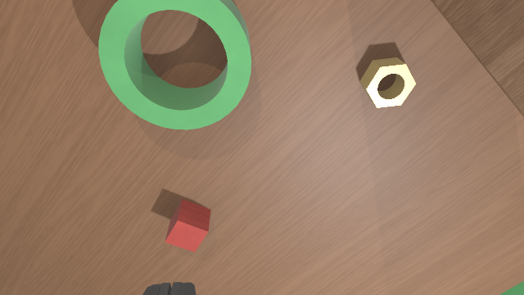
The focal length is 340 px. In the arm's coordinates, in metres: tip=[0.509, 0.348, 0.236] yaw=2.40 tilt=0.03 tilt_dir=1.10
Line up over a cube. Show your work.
Cube: pixel (188, 225)
Going straight down, the gripper lands at: (219, 53)
Gap right in the picture ≈ -0.047 m
Gap up in the picture ≈ -0.168 m
Picture right, in the arm's axes = (cos(yaw), sin(yaw)) = (cos(2.40), sin(2.40)) = (-0.737, 0.675)
Picture up, in the arm's axes = (-sin(yaw), cos(yaw)) = (-0.675, -0.737)
Move = gap right × picture right + gap up × picture up = -0.047 × (-0.737, 0.675) + (-0.168) × (-0.675, -0.737) = (0.148, 0.092) m
Goal = tip + move = (0.509, 0.348) + (0.148, 0.092) = (0.657, 0.440) m
Length of the move = √(0.148² + 0.092²) = 0.174 m
Lined up before moving (within 0.02 m)? 0.174 ≥ 0.02, so no
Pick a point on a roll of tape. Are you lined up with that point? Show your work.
Roll of tape: pixel (159, 93)
Going straight down, the gripper lands at: (219, 53)
Gap right in the picture ≈ -0.052 m
Gap up in the picture ≈ -0.023 m
Picture right, in the arm's axes = (cos(yaw), sin(yaw)) = (cos(2.40), sin(2.40)) = (-0.737, 0.675)
Picture up, in the arm's axes = (-sin(yaw), cos(yaw)) = (-0.675, -0.737)
Move = gap right × picture right + gap up × picture up = -0.052 × (-0.737, 0.675) + (-0.023) × (-0.675, -0.737) = (0.054, -0.018) m
Goal = tip + move = (0.509, 0.348) + (0.054, -0.018) = (0.563, 0.330) m
Length of the move = √(0.054² + (-0.018)²) = 0.057 m
Lined up (within 0.02 m)? 0.057 ≥ 0.02, so no
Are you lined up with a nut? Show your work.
Nut: pixel (397, 88)
Going straight down, the gripper lands at: (219, 53)
Gap right in the picture ≈ 0.161 m
Gap up in the picture ≈ -0.036 m
Picture right, in the arm's axes = (cos(yaw), sin(yaw)) = (cos(2.40), sin(2.40)) = (-0.737, 0.675)
Picture up, in the arm's axes = (-sin(yaw), cos(yaw)) = (-0.675, -0.737)
Move = gap right × picture right + gap up × picture up = 0.161 × (-0.737, 0.675) + (-0.036) × (-0.675, -0.737) = (-0.094, 0.135) m
Goal = tip + move = (0.509, 0.348) + (-0.094, 0.135) = (0.415, 0.483) m
Length of the move = √((-0.094)² + 0.135²) = 0.165 m
Lined up (within 0.02 m)? 0.165 ≥ 0.02, so no
